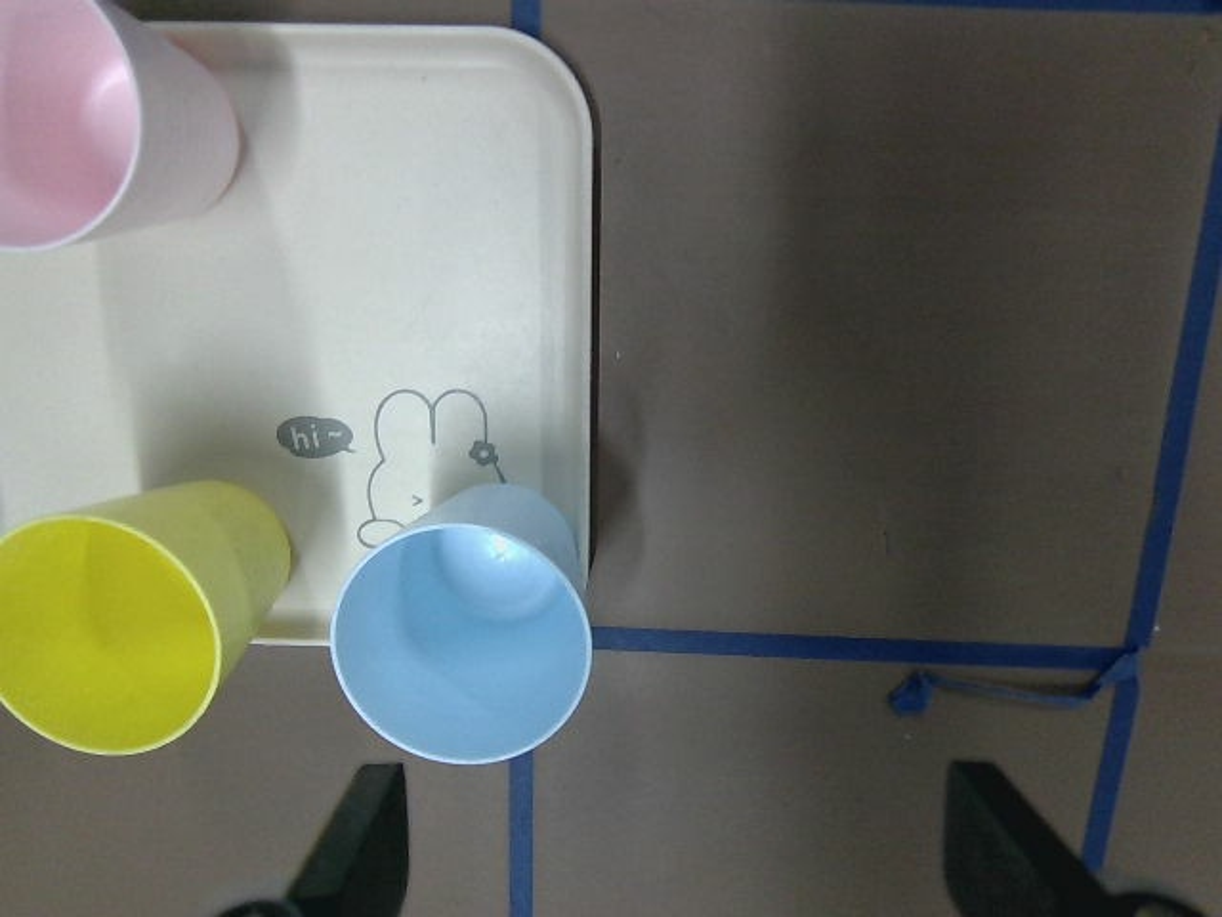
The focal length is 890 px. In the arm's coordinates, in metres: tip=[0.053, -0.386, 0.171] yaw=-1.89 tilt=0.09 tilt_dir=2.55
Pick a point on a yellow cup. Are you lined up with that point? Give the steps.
Yellow cup: at (138, 597)
Where the gripper would land: (662, 517)
Gap right in the image ≈ -0.183 m
Gap up in the image ≈ -0.014 m
Image right, in the arm's axes = (cos(yaw), sin(yaw)) = (cos(-1.89), sin(-1.89)) = (-0.314, -0.949)
Image up, in the arm's axes = (-sin(yaw), cos(yaw)) = (0.949, -0.314)
Move = gap right × image right + gap up × image up = -0.183 × (-0.314, -0.949) + (-0.014) × (0.949, -0.314) = (0.044, 0.178) m
Target = tip + move = (0.053, -0.386) + (0.044, 0.178) = (0.097, -0.208) m
Distance to move = √(0.044² + 0.178²) = 0.183 m
Lined up (within 0.02 m)? 0.183 ≥ 0.02, so no
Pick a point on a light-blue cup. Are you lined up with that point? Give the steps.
Light-blue cup: at (461, 625)
Where the gripper would land: (662, 517)
Gap right in the image ≈ -0.074 m
Gap up in the image ≈ -0.033 m
Image right, in the arm's axes = (cos(yaw), sin(yaw)) = (cos(-1.89), sin(-1.89)) = (-0.314, -0.949)
Image up, in the arm's axes = (-sin(yaw), cos(yaw)) = (0.949, -0.314)
Move = gap right × image right + gap up × image up = -0.074 × (-0.314, -0.949) + (-0.033) × (0.949, -0.314) = (-0.008, 0.081) m
Target = tip + move = (0.053, -0.386) + (-0.008, 0.081) = (0.045, -0.305) m
Distance to move = √((-0.008)² + 0.081²) = 0.081 m
Lined up (within 0.02 m)? 0.081 ≥ 0.02, so no
